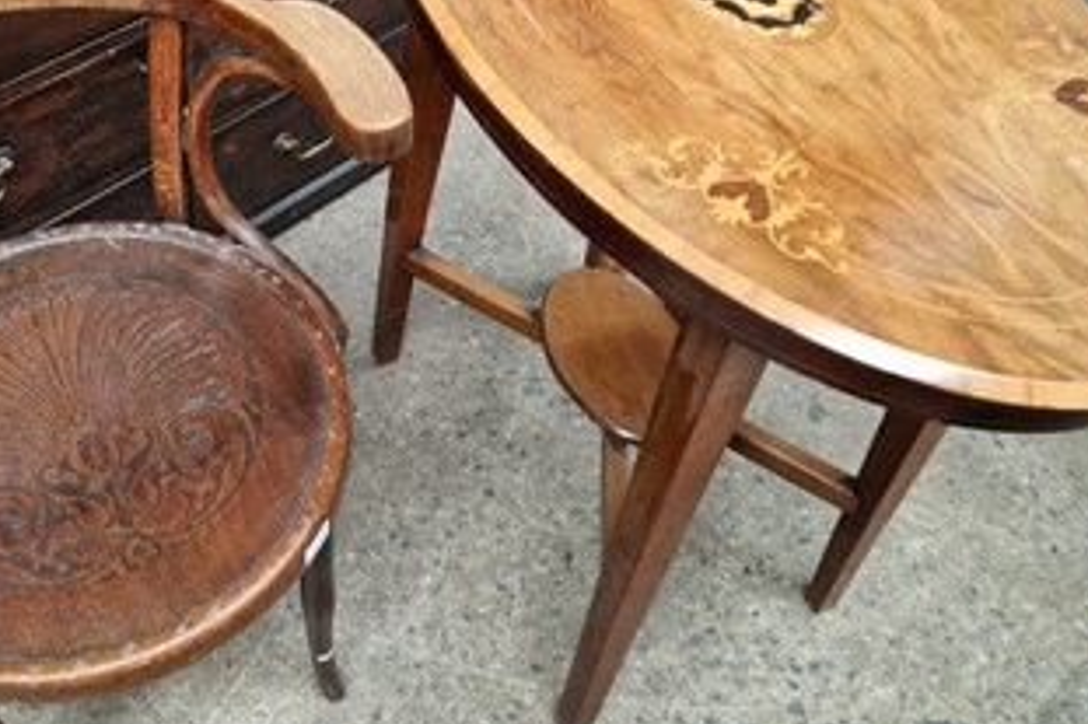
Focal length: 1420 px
The oval inlaid table or the chair leg at [320, 617]: which one is farther away from the camera? Format: JSON
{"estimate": "chair leg"}
